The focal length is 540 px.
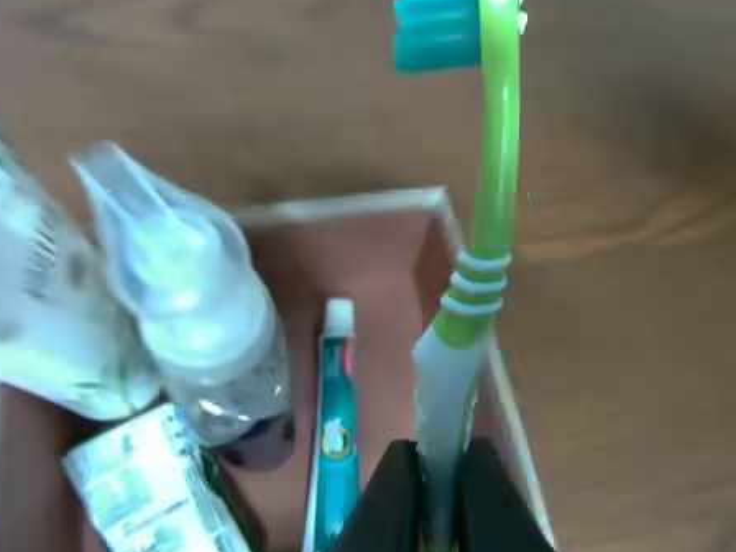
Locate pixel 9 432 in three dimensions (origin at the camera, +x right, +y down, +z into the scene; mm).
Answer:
(-133, 59, 212)

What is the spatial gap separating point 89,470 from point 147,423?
3.0cm

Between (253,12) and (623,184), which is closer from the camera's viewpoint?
(623,184)

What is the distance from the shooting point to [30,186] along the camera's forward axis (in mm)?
177

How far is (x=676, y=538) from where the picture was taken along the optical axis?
0.278 meters

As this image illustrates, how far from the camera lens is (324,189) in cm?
35.6

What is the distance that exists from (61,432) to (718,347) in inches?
14.85

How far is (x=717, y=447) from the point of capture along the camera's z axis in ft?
0.985

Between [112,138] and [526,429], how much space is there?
31.5 cm

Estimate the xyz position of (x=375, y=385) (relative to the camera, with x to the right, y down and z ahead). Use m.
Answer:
(0.005, 0.061, 0.302)

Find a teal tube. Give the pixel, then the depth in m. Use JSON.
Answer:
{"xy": [334, 442], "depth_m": 0.269}

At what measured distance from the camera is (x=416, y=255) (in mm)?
305

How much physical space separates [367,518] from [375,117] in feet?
1.154

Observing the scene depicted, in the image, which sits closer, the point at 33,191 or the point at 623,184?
the point at 33,191

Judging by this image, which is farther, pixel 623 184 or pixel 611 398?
pixel 623 184

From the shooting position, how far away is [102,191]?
14.4 centimetres

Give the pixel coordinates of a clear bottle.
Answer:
(193, 326)

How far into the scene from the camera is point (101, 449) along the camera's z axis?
0.816ft

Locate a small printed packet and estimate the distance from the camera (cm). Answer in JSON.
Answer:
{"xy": [160, 492], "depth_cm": 24.1}

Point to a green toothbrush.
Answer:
[492, 229]

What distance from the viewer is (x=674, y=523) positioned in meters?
0.281
